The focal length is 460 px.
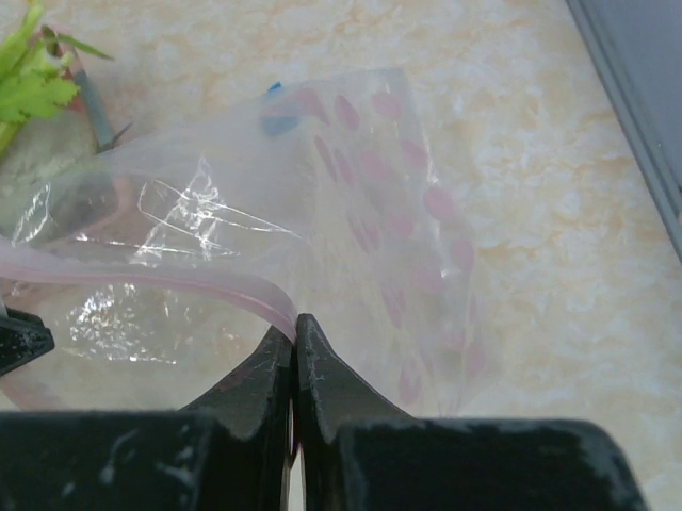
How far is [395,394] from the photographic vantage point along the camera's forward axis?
37.0 centimetres

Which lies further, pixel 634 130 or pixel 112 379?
pixel 634 130

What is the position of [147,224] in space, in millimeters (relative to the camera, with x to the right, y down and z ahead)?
(-164, -27, 380)

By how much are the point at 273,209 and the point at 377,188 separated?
98 mm

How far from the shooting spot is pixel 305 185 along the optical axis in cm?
42.4

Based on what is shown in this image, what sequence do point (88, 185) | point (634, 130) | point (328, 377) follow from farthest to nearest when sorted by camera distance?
point (634, 130) > point (88, 185) > point (328, 377)

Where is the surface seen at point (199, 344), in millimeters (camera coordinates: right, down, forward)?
(-120, 76, 385)

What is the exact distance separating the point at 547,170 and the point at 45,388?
487 millimetres

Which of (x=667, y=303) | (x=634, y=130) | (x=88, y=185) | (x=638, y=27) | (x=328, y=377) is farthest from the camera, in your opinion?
(x=638, y=27)

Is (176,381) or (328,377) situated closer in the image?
(328,377)

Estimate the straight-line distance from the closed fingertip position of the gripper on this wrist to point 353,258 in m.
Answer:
0.255

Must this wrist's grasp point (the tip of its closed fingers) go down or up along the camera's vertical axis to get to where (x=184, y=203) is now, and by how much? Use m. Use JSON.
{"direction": "up", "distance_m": 0.067}

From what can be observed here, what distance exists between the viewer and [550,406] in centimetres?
37.5

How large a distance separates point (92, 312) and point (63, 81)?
19.6 cm

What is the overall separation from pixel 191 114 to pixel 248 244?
0.162 metres

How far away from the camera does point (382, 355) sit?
38.0 centimetres

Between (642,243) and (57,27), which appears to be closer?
(642,243)

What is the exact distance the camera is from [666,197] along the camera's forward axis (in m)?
0.437

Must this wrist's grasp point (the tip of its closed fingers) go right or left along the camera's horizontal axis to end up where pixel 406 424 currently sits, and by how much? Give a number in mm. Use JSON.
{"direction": "right", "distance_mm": 19}

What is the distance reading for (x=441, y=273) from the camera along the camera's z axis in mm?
408

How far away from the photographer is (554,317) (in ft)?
1.304

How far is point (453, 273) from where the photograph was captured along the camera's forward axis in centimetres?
40.8

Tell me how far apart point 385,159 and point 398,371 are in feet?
0.643

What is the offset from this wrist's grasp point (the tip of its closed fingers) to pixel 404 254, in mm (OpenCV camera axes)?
(70, -22, 263)

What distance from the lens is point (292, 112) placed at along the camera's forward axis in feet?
1.476

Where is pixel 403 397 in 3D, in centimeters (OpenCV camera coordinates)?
(4.9, 11.3, 37.0)

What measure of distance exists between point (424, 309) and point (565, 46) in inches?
12.51
